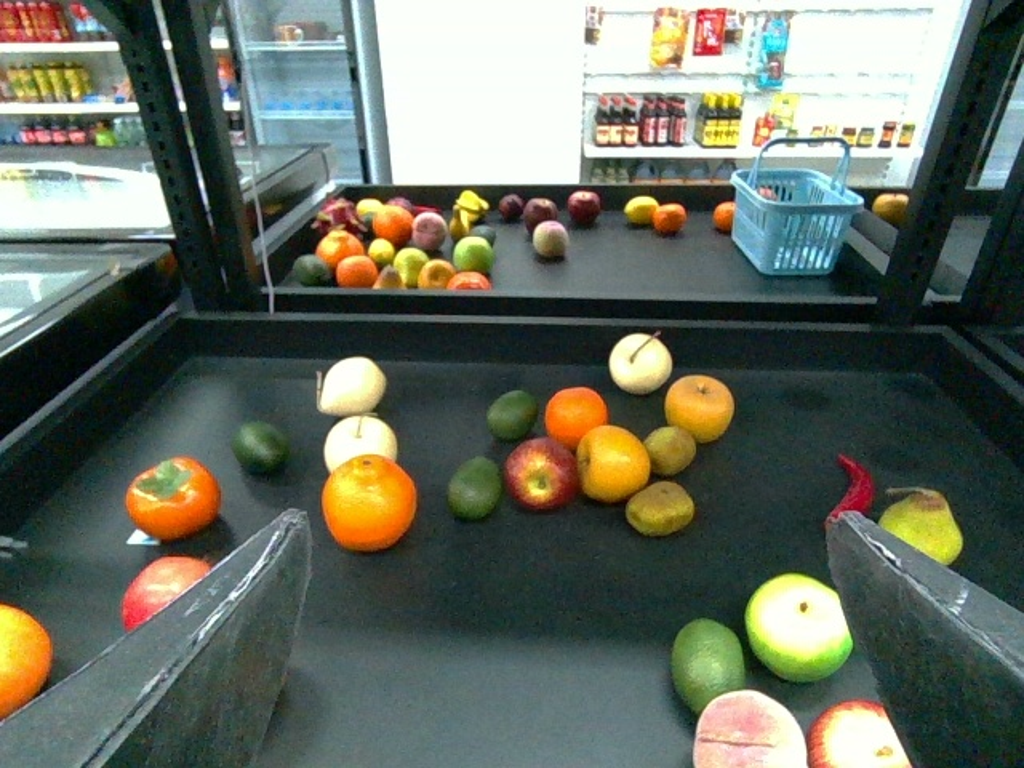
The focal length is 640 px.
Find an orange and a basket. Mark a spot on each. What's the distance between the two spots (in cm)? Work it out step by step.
Orange: at (368, 500), depth ≈ 62.4 cm
Basket: at (791, 232), depth ≈ 131.1 cm
Offset in the image plane ≈ 83.9 cm
Depth offset = 131.1 − 62.4 = 68.7 cm
Distance = √(offset in the image plane² + depth offset²) = √(83.9² + 68.7²) = 108.4 cm
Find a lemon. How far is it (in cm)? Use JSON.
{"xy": [642, 208], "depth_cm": 166.4}
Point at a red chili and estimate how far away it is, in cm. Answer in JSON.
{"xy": [858, 496], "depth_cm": 69.6}
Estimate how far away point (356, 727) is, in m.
0.500
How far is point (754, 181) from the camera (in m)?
1.468
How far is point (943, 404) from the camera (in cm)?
88.1
